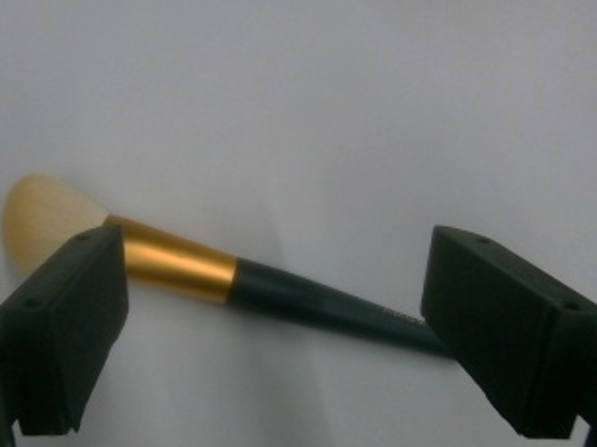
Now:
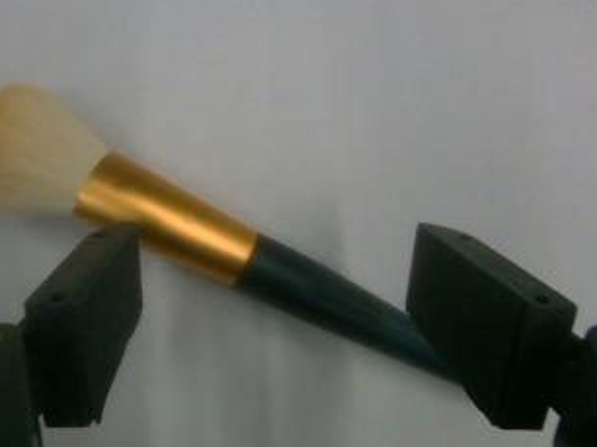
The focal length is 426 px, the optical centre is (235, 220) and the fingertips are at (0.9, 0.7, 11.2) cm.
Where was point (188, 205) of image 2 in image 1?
[178, 245]
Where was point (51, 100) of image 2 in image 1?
[59, 182]
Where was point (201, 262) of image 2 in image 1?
[194, 287]
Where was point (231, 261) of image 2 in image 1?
[219, 282]
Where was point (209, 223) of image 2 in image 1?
[198, 256]
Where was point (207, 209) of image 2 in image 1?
[194, 246]
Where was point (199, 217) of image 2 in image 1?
[189, 252]
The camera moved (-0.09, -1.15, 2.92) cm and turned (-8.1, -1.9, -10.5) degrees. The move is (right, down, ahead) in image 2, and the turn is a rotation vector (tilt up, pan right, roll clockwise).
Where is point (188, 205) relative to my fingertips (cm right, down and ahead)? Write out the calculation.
Same point in image 1: (178, 245)
Lens distortion: small
With the camera's turn undone = (178, 245) rotated by (8.1, 1.9, 10.5) degrees = (194, 175)
Disparity in y = 175 - 205 = -30 px
Pixels from centre = 175 - 220 = -45 px
Depth = (focal length * move down - pixels from centre * move ahead) / disparity = (426 * (-1.15) - (-45) * 2.92) / (-30) = (-489.9 - (-131.4)) / (-30) = -358.5 / (-30) = 11.9 cm
Right of the camera = (x - centre x) * depth / focal length = (188 - 235) * 11.9 / 426 = -1.3 cm
Down from the camera = (y - centre y) * depth / focal length = (205 - 220) * 11.9 / 426 = -0.4 cm
From the fingertips = (right, down, depth) - fingertips = (-1.3, -0.4, 11.9) - (0.9, 0.7, 11.2) = (-2.2, -1.1, 0.7) cm
Between the fingers? maybe
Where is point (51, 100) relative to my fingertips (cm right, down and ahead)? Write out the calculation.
Same point in image 1: (59, 182)
Lens distortion: small
With the camera's turn undone = (59, 182) rotated by (8.1, 1.9, 10.5) degrees = (86, 90)
Disparity in x = 86 - 51 = 35 px
Pixels from centre = 86 - 235 = -149 px
Depth = (focal length * move right - pixels from centre * move ahead) / disparity = (426 * (-0.09) - (-149) * 2.92) / 35 = (-38.34 - (-435.08)) / 35 = 396.74 / 35 = 11.3 cm
Right of the camera = (x - centre x) * depth / focal length = (51 - 235) * 11.3 / 426 = -4.9 cm
Down from the camera = (y - centre y) * depth / focal length = (100 - 220) * 11.3 / 426 = -3.2 cm
From the fingertips = (right, down, depth) - fingertips = (-4.9, -3.2, 11.3) - (0.9, 0.7, 11.2) = (-5.8, -3.9, 0.1) cm
Between the fingers? no
